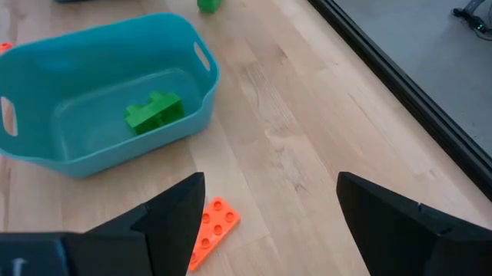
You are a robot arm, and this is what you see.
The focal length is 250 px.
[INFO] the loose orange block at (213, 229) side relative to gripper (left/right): Left.
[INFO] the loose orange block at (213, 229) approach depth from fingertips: 3.5 inches.
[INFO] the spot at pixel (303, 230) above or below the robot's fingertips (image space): Below.
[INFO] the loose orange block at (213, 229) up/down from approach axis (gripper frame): 4.0 inches down.
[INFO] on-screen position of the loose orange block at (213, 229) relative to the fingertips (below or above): Below.
